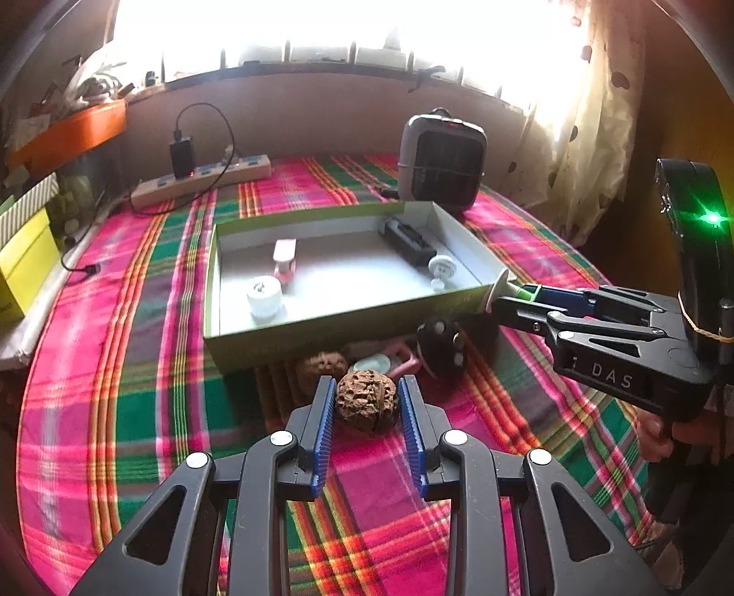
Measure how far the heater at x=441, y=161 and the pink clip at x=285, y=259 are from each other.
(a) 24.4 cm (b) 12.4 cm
(a)
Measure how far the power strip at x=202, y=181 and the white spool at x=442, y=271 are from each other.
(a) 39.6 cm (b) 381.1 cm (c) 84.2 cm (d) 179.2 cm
(a)
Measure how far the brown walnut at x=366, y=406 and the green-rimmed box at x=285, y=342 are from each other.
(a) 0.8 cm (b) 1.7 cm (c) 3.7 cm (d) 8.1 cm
(d)
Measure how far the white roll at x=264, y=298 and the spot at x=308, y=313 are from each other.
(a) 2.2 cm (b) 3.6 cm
(b)
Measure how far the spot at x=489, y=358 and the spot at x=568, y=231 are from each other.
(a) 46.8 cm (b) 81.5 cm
(b)
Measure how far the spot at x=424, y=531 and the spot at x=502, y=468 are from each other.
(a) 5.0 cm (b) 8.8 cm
(b)
